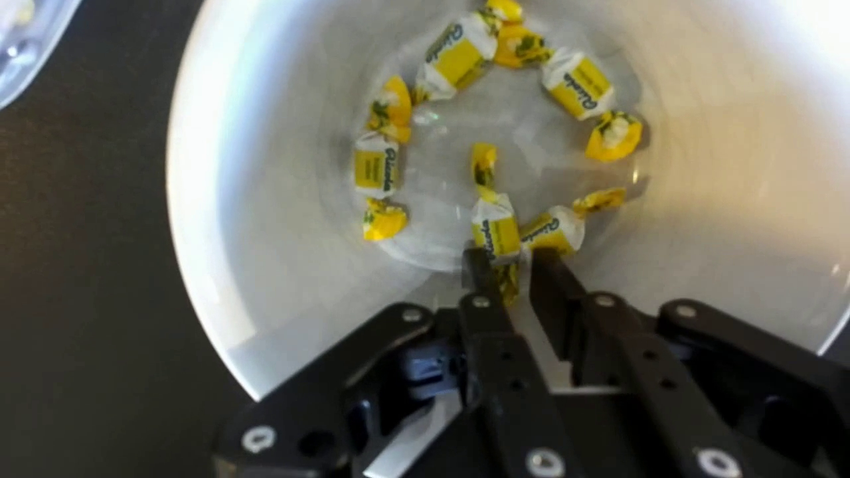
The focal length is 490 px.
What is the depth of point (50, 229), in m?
0.19
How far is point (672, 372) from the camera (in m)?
0.09
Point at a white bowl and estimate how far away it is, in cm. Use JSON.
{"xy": [727, 236], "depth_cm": 14.9}
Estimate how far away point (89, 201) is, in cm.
18.5
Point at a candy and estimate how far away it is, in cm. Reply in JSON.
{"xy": [376, 148], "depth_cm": 15.7}
